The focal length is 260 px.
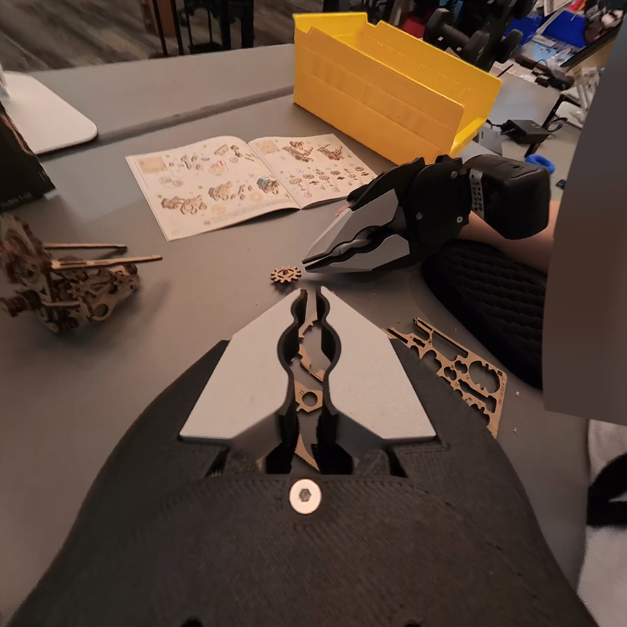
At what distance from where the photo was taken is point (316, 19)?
1.321 feet

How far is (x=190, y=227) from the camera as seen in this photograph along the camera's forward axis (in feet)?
0.872

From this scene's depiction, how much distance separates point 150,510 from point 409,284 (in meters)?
0.287

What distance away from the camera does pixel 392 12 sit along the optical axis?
10.442 feet

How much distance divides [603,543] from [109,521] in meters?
0.308

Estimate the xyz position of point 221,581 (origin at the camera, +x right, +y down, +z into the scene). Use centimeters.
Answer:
(-1.4, 4.1, 4.1)

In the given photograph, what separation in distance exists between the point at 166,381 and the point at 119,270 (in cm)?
10.3

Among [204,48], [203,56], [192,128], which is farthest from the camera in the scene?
[204,48]

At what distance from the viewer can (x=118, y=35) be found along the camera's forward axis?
2.027 metres

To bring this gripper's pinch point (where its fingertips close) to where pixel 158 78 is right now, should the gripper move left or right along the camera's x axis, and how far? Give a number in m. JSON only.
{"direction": "left", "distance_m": 0.239}

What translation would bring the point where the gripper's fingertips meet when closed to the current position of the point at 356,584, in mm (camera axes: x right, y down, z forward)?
(7, 56, -113)

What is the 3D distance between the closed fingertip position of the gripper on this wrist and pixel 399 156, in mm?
371

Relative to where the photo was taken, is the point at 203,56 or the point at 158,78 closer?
the point at 158,78

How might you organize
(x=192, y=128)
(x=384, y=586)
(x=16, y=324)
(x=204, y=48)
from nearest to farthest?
(x=384, y=586) → (x=16, y=324) → (x=192, y=128) → (x=204, y=48)

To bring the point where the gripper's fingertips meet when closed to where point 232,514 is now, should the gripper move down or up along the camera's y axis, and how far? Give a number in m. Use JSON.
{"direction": "down", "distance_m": 0.051}

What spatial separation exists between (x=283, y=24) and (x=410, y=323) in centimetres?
430.1

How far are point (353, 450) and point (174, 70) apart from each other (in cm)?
61.1

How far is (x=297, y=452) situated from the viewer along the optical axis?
0.595ft

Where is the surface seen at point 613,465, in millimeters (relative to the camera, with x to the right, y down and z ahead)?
(241, 123, 212)

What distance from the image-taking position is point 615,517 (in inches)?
7.51

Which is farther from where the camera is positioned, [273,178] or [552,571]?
[273,178]

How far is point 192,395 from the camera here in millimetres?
75

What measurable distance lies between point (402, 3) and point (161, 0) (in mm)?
2984

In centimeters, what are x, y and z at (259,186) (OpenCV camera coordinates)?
(-6.3, -14.8, 30.9)

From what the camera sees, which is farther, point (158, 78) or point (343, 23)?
point (343, 23)

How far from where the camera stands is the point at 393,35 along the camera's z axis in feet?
1.538

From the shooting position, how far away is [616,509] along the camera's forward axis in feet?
0.633
